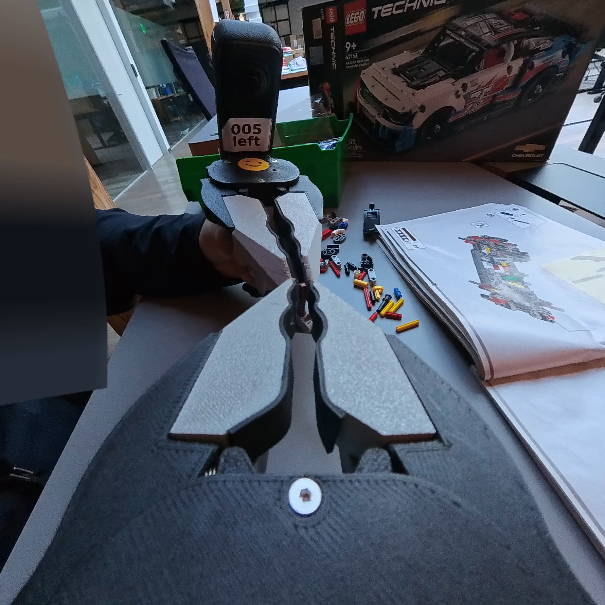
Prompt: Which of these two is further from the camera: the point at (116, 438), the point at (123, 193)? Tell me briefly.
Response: The point at (123, 193) is farther.

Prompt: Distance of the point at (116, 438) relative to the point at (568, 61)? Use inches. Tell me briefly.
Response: Best guess: 26.8 inches.

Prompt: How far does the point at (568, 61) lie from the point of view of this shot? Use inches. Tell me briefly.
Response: I'd estimate 16.3 inches.

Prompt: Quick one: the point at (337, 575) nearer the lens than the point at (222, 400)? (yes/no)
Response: Yes.

